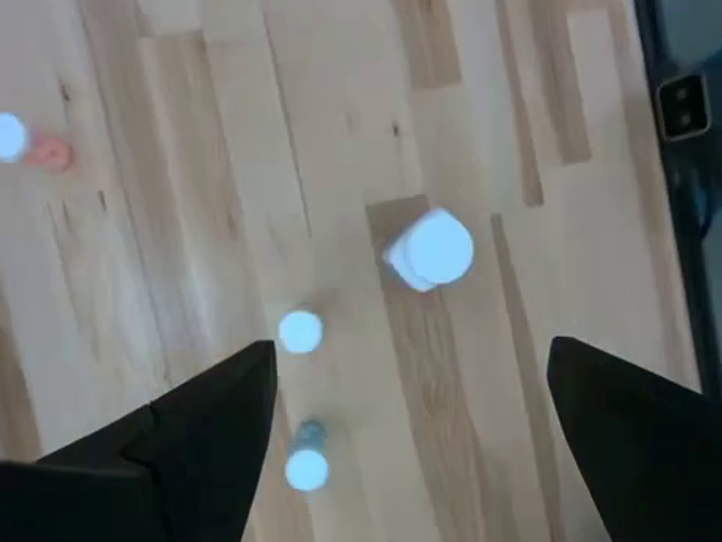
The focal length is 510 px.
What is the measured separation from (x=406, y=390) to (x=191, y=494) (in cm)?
32.4

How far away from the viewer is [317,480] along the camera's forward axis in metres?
0.31

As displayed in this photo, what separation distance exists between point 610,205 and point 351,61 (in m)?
0.22

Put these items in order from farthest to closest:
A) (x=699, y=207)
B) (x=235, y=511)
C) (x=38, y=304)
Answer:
(x=699, y=207) → (x=38, y=304) → (x=235, y=511)

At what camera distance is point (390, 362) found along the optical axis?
0.38 meters

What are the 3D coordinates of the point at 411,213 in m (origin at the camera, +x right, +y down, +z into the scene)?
(0.037, -0.042, 0.375)

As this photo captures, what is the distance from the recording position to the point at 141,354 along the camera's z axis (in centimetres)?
36.5

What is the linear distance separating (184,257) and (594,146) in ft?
1.04

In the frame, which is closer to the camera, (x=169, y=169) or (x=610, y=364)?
(x=610, y=364)

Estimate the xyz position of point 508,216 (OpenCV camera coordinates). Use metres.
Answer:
(0.110, -0.040, 0.380)

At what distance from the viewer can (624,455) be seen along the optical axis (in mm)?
80

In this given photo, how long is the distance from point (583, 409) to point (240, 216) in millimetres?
310

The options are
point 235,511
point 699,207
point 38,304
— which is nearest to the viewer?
point 235,511

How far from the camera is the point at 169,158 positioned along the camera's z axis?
14.23 inches

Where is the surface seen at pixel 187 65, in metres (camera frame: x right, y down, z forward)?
(-0.123, -0.146, 0.360)

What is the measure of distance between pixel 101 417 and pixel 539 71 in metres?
0.41

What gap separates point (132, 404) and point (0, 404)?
9.1cm

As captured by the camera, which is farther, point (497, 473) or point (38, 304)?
point (497, 473)

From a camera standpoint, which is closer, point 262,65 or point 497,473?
point 262,65

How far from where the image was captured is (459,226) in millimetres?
293

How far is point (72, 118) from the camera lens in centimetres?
35.6

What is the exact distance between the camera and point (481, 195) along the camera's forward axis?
0.38 meters

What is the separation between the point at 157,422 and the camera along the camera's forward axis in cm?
6.9
